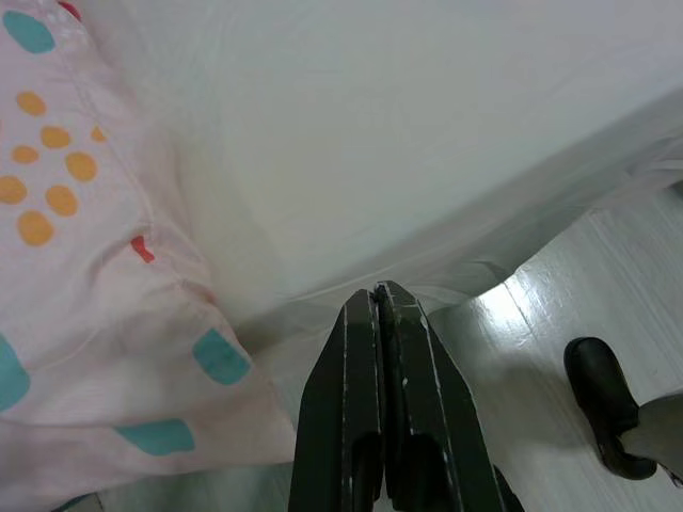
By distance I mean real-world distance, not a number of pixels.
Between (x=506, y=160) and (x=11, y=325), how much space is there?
28.2cm

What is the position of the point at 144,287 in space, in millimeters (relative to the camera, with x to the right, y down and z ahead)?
(-108, 17, 230)

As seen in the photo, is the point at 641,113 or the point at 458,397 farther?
the point at 641,113

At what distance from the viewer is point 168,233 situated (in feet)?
0.823

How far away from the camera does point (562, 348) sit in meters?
0.646

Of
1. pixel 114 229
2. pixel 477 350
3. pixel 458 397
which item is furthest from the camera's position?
pixel 477 350

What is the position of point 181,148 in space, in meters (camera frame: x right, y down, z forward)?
(-0.114, -0.074, 0.300)

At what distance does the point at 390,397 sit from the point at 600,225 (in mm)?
734

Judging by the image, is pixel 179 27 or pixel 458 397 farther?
pixel 179 27

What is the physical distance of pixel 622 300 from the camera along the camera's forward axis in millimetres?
647

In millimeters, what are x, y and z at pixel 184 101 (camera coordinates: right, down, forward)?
(-116, -110, 308)

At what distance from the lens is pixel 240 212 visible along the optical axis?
0.284 m

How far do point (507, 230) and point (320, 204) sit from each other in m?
0.141

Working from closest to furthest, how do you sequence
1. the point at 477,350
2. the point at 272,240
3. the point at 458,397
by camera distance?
the point at 458,397 < the point at 272,240 < the point at 477,350

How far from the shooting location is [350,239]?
27.1 cm

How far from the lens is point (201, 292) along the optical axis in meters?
0.252

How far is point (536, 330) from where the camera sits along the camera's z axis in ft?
2.154

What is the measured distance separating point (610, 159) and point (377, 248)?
164 millimetres

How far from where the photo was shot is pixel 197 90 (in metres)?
0.308

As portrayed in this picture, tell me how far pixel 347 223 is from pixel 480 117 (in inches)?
4.20

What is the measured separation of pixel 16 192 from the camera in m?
0.220

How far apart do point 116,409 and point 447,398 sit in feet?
0.678

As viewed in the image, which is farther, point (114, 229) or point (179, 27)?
point (179, 27)
